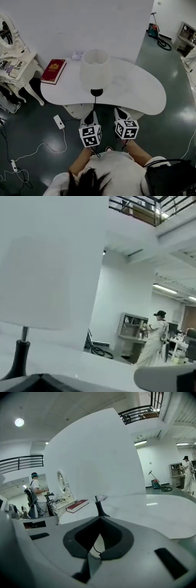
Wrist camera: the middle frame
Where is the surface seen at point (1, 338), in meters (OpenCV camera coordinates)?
(-0.451, 0.224, 0.552)

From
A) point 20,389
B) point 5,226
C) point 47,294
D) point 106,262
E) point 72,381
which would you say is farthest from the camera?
point 106,262

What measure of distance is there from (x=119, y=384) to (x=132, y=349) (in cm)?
372.2

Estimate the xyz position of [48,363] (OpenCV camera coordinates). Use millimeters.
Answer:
(-176, 273, 492)

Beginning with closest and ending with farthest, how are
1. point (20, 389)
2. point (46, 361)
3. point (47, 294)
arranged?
point (20, 389) < point (47, 294) < point (46, 361)

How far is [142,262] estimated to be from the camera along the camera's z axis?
170.04 inches

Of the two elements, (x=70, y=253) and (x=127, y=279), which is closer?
(x=70, y=253)

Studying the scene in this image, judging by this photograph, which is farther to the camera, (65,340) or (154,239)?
(154,239)

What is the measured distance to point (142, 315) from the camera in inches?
169.67

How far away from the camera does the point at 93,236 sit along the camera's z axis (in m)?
0.836

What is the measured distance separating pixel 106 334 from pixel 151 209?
3146 mm

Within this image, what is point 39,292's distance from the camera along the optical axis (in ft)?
0.772

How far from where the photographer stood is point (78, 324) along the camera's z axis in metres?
0.800

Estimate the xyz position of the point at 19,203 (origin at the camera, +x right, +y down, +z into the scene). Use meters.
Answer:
(-0.398, -0.538, 0.659)

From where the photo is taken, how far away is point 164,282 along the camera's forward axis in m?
5.035

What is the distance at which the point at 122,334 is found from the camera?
3928 mm

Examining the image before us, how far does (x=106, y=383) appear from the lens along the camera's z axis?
1.573ft

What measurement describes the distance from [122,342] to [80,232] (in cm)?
354.7

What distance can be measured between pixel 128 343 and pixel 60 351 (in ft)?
11.568

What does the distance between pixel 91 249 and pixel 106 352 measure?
10.153 feet

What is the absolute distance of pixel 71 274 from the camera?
0.782m

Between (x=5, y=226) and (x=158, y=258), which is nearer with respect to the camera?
(x=5, y=226)

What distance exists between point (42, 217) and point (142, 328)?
3980mm
